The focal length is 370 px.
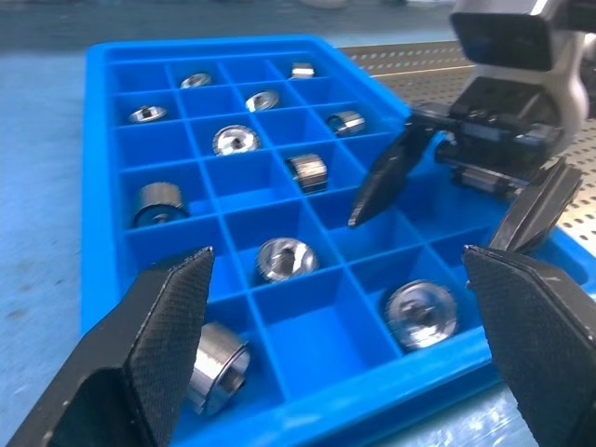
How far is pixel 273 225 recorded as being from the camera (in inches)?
9.19

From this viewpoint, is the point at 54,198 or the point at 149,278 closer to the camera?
the point at 149,278

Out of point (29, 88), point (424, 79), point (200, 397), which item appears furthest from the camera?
point (424, 79)

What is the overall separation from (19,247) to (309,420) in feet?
0.718

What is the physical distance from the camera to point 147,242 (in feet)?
0.666

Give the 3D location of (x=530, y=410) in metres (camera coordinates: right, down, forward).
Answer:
(0.048, 0.038, 0.073)

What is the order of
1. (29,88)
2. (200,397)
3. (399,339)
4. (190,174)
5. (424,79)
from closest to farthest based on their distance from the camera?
1. (200,397)
2. (399,339)
3. (190,174)
4. (29,88)
5. (424,79)

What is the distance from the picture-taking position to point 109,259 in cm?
16.2

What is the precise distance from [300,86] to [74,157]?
8.39 inches

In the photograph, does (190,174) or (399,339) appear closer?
(399,339)

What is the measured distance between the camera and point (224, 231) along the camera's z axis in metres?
0.210

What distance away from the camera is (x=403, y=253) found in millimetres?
209

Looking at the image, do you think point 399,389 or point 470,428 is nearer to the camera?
point 399,389

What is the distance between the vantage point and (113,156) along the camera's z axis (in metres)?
0.235

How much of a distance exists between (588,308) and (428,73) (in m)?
0.534

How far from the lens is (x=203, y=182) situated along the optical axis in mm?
250

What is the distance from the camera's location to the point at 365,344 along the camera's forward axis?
0.188 meters

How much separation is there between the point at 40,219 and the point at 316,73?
0.961 feet

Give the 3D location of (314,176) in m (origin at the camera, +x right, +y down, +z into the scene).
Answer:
(0.013, -0.035, 0.269)

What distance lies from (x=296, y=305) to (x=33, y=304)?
146 millimetres

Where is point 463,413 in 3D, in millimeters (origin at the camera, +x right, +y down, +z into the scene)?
(79, 90, 169)

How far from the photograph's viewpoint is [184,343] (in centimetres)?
7.9

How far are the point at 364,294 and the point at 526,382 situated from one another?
11.5 cm
